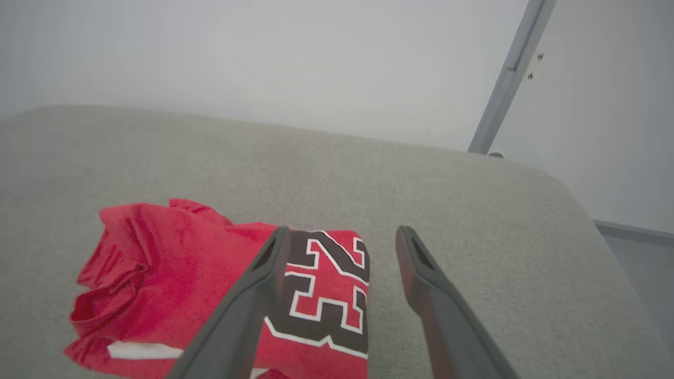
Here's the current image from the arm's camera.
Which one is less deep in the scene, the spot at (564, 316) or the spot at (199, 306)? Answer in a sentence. Out of the spot at (564, 316) and the spot at (199, 306), closest to the camera is the spot at (199, 306).
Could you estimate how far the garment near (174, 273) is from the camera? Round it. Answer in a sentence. The depth of the garment near (174, 273) is 7 in.
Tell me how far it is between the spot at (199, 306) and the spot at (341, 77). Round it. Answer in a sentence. The 3D distance between the spot at (199, 306) and the spot at (341, 77) comes to 20 in.
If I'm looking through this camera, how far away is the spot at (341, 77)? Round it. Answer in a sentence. The distance from the camera to the spot at (341, 77) is 22 in.
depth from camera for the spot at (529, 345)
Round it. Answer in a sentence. In camera coordinates, the spot at (529, 345) has a depth of 8 in.
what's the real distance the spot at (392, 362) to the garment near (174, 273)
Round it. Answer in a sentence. The spot at (392, 362) and the garment near (174, 273) are 7 in apart.
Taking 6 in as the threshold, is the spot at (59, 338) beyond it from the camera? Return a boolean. True
